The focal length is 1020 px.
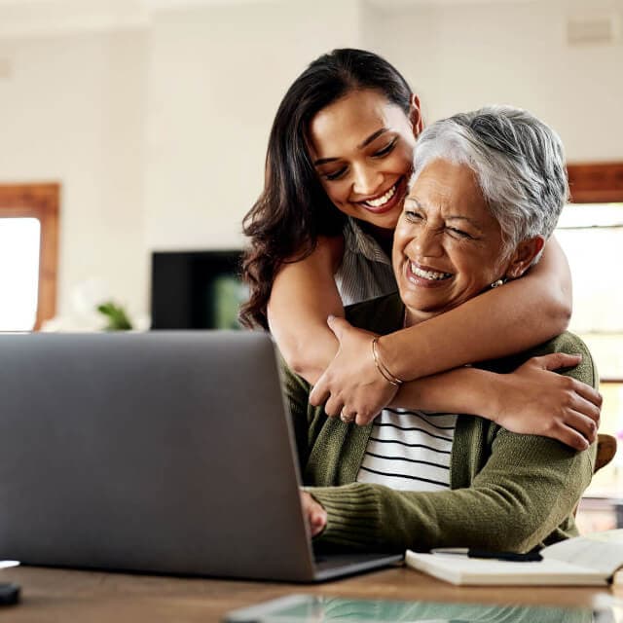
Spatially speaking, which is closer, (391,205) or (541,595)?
(541,595)

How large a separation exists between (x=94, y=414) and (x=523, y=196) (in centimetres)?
84

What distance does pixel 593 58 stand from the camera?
5.66 metres

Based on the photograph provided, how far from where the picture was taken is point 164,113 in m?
5.96

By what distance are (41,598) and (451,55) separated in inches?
205

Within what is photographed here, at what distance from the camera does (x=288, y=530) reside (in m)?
1.04

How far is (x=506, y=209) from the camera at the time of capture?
1637 millimetres

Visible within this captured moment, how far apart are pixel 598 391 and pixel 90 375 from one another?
33.0 inches

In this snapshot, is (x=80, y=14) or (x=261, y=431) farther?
(x=80, y=14)

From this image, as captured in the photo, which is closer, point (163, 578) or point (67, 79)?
point (163, 578)

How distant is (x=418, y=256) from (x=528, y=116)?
287 millimetres

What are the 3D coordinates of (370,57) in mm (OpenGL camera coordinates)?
(122, 527, -2129)

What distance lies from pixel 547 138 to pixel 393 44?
438 cm

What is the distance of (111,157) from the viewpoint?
249 inches

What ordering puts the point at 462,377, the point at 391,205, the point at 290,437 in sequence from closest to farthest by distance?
1. the point at 290,437
2. the point at 462,377
3. the point at 391,205

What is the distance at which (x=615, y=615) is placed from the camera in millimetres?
931

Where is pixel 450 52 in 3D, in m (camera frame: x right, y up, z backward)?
(0.79, 1.47, -5.82)

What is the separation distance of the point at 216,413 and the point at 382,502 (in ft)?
1.06

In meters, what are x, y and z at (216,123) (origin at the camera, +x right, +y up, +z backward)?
(-0.54, 1.08, -5.88)

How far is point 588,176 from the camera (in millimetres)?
5605

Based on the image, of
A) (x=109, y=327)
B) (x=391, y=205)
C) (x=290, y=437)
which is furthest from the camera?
(x=109, y=327)

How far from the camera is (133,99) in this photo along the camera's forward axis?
6309mm

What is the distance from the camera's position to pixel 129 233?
6262mm
